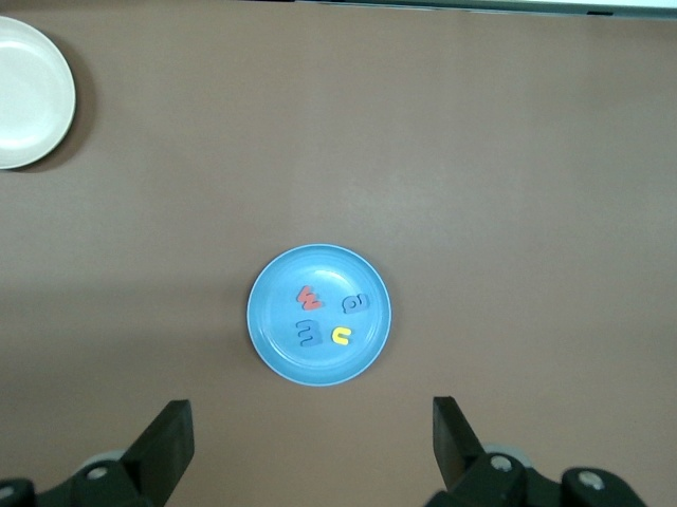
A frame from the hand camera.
I'm curious how wide the blue plate located at column 278, row 354 is. (Unit: cm) Leave out the unit.
Answer:
19.9
Where along the depth axis is the cream-white plate located at column 28, row 91, counting from the camera? (Unit: cm) Leave out the unit.
Answer:
55.2
